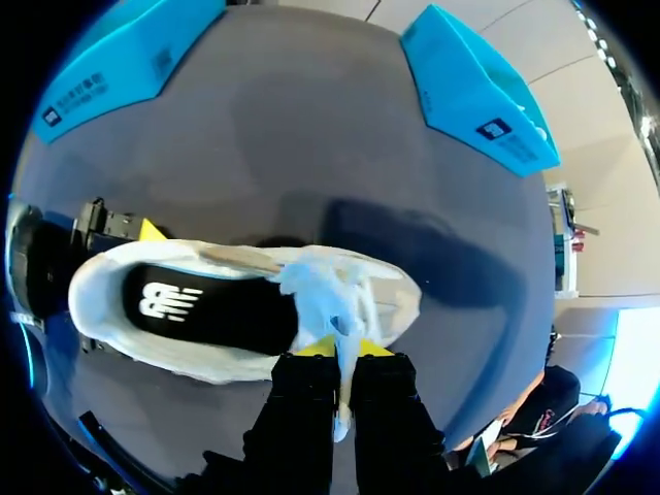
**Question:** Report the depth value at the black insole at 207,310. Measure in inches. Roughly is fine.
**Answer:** 6 inches or so.

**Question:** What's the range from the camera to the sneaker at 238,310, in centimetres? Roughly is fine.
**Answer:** 15 centimetres or so.

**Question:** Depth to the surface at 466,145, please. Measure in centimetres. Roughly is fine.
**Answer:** Approximately 32 centimetres.

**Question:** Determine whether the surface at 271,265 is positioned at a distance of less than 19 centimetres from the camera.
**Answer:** Yes.

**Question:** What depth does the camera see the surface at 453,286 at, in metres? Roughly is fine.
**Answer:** 0.28 metres.

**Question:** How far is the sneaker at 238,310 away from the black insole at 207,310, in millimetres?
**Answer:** Around 27 millimetres, point to point.

